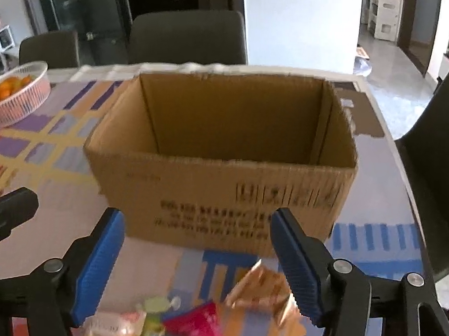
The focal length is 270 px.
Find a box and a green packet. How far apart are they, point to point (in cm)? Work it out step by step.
Box: pixel (209, 168), depth ≈ 19.7 cm
Green packet: pixel (152, 333), depth ≈ 21.4 cm
Difference across the image ≈ 17.7 cm
Depth difference = 21.4 − 19.7 = 1.7 cm
Total distance = √(difference across the image² + depth difference²) = √(17.7² + 1.7²) = 17.8 cm
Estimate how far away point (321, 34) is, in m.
1.212
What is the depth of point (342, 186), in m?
0.180
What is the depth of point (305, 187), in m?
0.188
